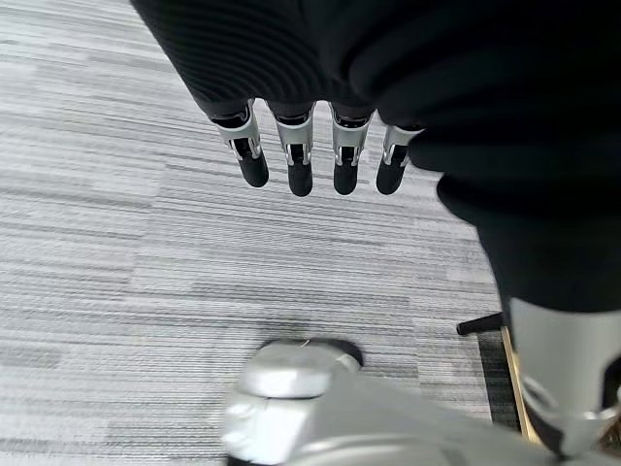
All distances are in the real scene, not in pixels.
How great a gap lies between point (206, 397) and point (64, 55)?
30.56 inches

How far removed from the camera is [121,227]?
0.539 metres

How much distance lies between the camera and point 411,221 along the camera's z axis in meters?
0.652

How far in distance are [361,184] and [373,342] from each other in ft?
1.089

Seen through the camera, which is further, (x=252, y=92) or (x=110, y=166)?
(x=110, y=166)

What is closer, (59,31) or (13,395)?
(13,395)

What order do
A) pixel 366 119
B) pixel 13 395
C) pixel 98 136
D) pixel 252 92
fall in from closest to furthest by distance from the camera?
pixel 252 92
pixel 366 119
pixel 13 395
pixel 98 136

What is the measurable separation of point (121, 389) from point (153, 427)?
0.074m

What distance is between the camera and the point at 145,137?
2.014ft

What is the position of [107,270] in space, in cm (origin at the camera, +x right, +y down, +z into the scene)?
(-35.1, 3.3, 51.1)

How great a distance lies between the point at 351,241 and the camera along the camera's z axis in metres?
0.608

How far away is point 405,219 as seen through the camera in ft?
2.134

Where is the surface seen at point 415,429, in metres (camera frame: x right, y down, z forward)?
(0.050, 0.092, 0.156)

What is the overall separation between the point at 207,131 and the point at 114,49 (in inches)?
12.12

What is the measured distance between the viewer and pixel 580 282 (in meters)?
0.054

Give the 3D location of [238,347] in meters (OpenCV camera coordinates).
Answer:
(-0.131, 0.160, 0.503)

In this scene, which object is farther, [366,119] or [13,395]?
[13,395]

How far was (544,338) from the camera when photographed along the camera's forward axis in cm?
6.5

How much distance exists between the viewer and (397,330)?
1.826ft

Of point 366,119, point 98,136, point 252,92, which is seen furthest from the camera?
point 98,136

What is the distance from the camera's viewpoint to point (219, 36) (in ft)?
0.214

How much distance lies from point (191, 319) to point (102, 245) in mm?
204

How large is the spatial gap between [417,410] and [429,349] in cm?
42.0
